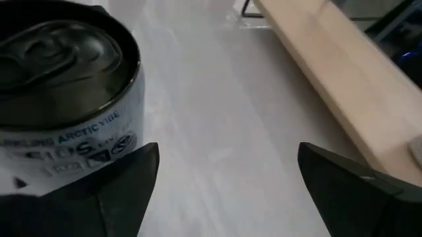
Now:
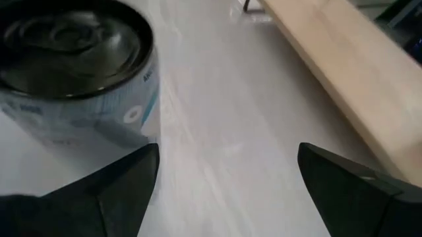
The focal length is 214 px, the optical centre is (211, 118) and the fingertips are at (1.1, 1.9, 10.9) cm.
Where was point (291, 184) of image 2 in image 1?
[286, 185]
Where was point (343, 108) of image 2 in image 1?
[337, 113]
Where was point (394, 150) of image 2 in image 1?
[382, 151]
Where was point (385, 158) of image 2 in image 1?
[374, 159]
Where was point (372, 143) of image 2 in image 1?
[363, 145]
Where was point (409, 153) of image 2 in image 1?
[397, 153]
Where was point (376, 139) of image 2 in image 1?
[367, 141]
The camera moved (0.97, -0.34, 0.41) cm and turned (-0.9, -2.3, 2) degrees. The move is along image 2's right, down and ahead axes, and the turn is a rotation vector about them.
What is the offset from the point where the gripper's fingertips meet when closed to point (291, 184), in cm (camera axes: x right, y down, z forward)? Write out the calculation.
In image 1: (286, 185)
Lens distortion: small
Corrected for the turn = (286, 185) rotated by (0.9, 2.3, -2) degrees = (298, 179)
Parallax in x = 298 - 291 = 7 px, too small to triangulate
Estimated depth ≈ 22.9 cm
Right of the camera = (x - centre x) * depth / focal length = (291 - 211) * 22.9 / 214 = 8.6 cm
Down from the camera = (y - centre y) * depth / focal length = (184 - 118) * 22.9 / 214 = 7.1 cm
Offset = (right, down, depth) - fingertips = (8.6, 7.1, 22.9) - (1.1, 1.9, 10.9) = (7.5, 5.2, 12.0) cm
Between the fingers? no
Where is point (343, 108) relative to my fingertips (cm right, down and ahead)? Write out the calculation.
In image 1: (337, 113)
Lens distortion: small
Corrected for the turn = (337, 113) rotated by (0.9, 2.3, -2) degrees = (349, 105)
Parallax in x = 349 - 343 = 6 px, too small to triangulate
Estimated depth ≈ 25.6 cm
Right of the camera ≈ 15.9 cm
Down from the camera ≈ -1.3 cm
Offset = (right, down, depth) - fingertips = (15.9, -1.3, 25.6) - (1.1, 1.9, 10.9) = (14.8, -3.2, 14.7) cm
Between the fingers? no
